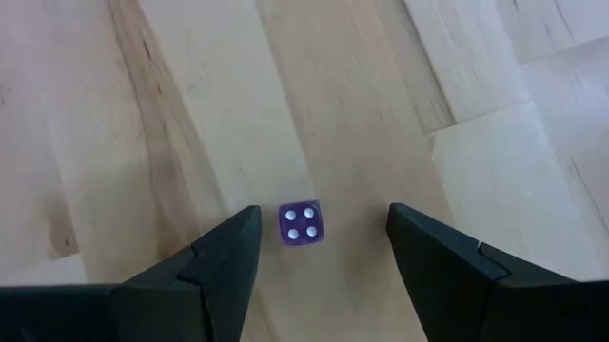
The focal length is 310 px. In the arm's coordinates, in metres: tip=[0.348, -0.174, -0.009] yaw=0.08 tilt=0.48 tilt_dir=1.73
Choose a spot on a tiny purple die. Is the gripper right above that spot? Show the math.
Tiny purple die: pixel (302, 223)
Spot straight below the gripper: (332, 222)
Offset right in the image ≈ -0.011 m
Offset up in the image ≈ 0.001 m
Image right, in the arm's axes = (cos(yaw), sin(yaw)) = (cos(0.08), sin(0.08)) = (0.997, 0.080)
Image up, in the arm's axes = (-sin(yaw), cos(yaw)) = (-0.080, 0.997)
Move = offset right × image right + offset up × image up = -0.011 × (0.997, 0.080) + 0.001 × (-0.080, 0.997) = (-0.011, 0.000) m
New position = tip + move = (0.348, -0.174) + (-0.011, 0.000) = (0.337, -0.174) m
Length of the move = √((-0.011)² + 0.000²) = 0.011 m
Lined up (within 0.02 m)? 0.011 < 0.02, so yes
